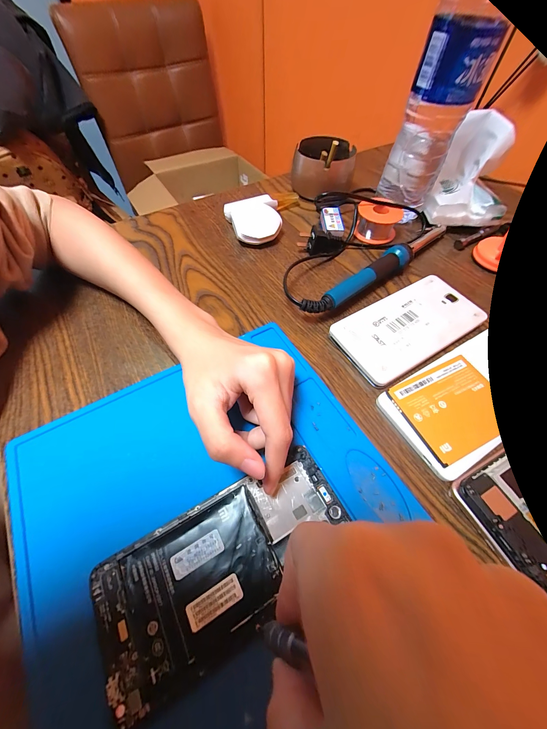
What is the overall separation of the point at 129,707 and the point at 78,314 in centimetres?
28.2

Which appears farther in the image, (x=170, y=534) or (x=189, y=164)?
(x=189, y=164)

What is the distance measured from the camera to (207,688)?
133 millimetres

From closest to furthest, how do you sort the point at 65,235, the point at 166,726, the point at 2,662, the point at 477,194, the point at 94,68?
the point at 166,726
the point at 2,662
the point at 65,235
the point at 477,194
the point at 94,68

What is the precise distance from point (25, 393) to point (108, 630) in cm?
18.3

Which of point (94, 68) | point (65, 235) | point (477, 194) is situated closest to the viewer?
point (65, 235)

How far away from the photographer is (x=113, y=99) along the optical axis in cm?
78.7

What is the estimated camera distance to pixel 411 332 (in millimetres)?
244

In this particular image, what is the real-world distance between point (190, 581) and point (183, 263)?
0.291 meters

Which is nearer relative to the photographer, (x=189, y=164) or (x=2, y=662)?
(x=2, y=662)

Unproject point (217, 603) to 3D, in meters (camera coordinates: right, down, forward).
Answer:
(-0.031, 0.132, 0.148)

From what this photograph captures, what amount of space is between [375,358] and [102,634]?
0.249 meters

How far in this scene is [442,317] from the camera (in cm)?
25.5

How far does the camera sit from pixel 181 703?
0.428 ft

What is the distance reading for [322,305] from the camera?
0.248 meters

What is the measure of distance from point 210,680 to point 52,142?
1116 mm

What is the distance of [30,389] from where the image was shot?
0.730ft

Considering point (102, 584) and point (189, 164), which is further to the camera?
point (189, 164)

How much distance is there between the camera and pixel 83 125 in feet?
2.807

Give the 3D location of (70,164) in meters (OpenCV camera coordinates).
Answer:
(-0.584, -0.577, 0.773)

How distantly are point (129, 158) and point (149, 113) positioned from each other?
14.8 cm

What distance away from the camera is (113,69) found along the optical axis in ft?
2.442

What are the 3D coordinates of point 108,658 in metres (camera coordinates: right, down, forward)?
(-0.084, 0.150, 0.136)
